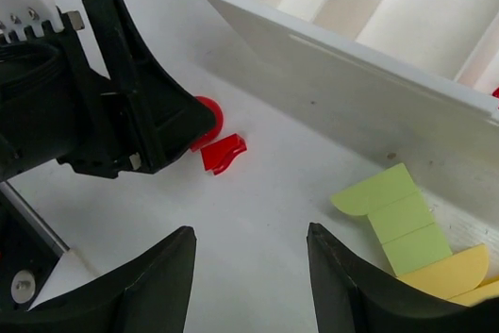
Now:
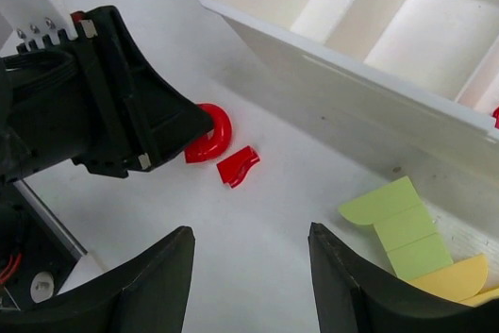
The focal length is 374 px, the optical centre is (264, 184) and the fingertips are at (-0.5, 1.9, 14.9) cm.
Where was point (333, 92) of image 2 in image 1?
[323, 75]
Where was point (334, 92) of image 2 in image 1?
[324, 75]
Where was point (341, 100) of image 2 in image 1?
[333, 83]
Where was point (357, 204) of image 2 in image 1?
[350, 193]
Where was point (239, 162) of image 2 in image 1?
[224, 149]
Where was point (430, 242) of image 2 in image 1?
[427, 233]
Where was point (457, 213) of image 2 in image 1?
[454, 201]
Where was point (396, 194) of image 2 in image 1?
[391, 182]
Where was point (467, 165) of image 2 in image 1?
[466, 150]
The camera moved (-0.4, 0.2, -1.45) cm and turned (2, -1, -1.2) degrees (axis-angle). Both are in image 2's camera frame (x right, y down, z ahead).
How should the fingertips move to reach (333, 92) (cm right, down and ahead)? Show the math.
In image 1: (323, 75)
Lens distortion: small
With the camera's turn undone = (323, 75) rotated by (-2, 1, 1.2) degrees = (331, 90)
Shift in x = 331 - 333 = -2 px, too small to triangulate
Depth by eye: about 25.6 cm
Right of the camera = (x - centre x) * depth / focal length = (333 - 264) * 25.6 / 374 = 4.7 cm
Down from the camera = (y - centre y) * depth / focal length = (92 - 184) * 25.6 / 374 = -6.3 cm
From the fingertips = (right, down, depth) - fingertips = (4.7, -6.3, 25.6) - (-0.5, 1.9, 14.9) = (5.2, -8.2, 10.7) cm
Between the fingers? no
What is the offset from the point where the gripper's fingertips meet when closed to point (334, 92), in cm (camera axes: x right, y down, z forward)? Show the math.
In image 1: (324, 75)
Lens distortion: small
With the camera's turn undone = (324, 75) rotated by (-2, 1, 1.2) degrees = (332, 90)
Shift in x = 332 - 334 = -2 px, too small to triangulate
Depth by eye: about 25.4 cm
Right of the camera = (x - centre x) * depth / focal length = (334 - 264) * 25.4 / 374 = 4.8 cm
Down from the camera = (y - centre y) * depth / focal length = (92 - 184) * 25.4 / 374 = -6.2 cm
From the fingertips = (right, down, depth) - fingertips = (4.8, -6.2, 25.4) - (-0.5, 1.9, 14.9) = (5.3, -8.1, 10.5) cm
Between the fingers? no
